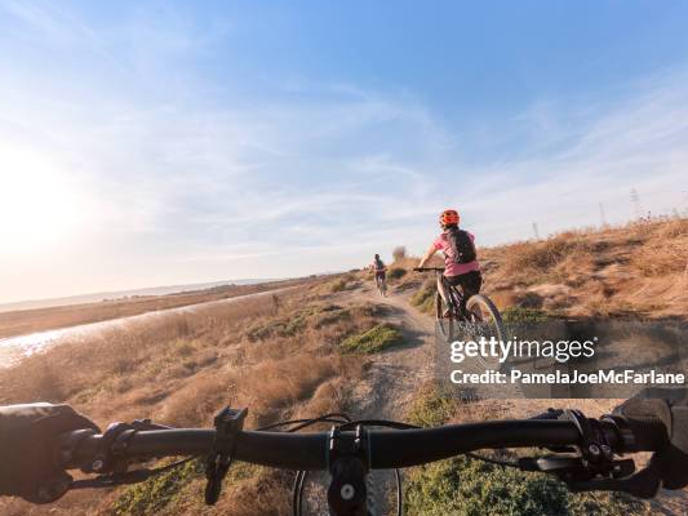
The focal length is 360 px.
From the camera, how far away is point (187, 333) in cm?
2630

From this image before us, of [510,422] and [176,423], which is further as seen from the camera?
[176,423]

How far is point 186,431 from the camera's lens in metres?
1.36

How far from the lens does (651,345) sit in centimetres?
627

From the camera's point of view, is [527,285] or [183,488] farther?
[527,285]

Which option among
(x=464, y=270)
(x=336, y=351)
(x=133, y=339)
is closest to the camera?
(x=464, y=270)

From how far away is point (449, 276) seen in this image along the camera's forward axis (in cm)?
789

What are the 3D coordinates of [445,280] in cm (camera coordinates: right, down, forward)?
(240, 55, 831)

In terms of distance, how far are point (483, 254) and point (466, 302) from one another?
16461mm

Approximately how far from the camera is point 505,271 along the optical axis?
14977 mm

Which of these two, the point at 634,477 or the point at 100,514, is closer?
the point at 634,477

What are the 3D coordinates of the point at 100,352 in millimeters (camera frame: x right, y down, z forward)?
(-15018, 5934, 23208)

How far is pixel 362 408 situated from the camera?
6.68 m

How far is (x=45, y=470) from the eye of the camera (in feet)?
4.54

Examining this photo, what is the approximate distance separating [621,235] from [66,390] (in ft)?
81.6

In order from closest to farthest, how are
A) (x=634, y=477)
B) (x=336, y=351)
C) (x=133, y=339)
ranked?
(x=634, y=477), (x=336, y=351), (x=133, y=339)

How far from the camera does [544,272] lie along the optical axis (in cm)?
1328

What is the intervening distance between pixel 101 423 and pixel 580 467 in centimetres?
1230

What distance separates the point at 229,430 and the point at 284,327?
49.4ft

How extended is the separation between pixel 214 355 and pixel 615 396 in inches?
573

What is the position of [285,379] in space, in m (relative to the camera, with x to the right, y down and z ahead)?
(-1.26, 2.73, 8.06)

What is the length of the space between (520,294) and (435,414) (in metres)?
6.52

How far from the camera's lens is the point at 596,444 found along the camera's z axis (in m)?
1.11
